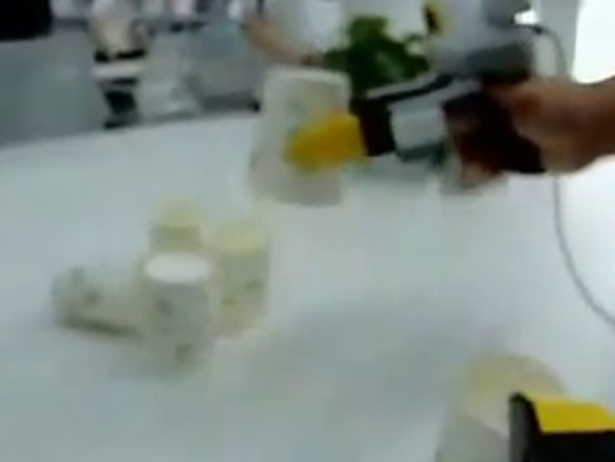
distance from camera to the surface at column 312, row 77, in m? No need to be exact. 0.29 m
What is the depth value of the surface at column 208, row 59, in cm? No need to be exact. 263 cm
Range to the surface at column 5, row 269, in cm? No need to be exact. 44 cm
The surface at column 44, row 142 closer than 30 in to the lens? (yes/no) No
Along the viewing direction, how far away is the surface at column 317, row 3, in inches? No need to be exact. 60 in
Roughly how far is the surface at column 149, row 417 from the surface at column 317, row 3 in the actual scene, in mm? 1568 mm
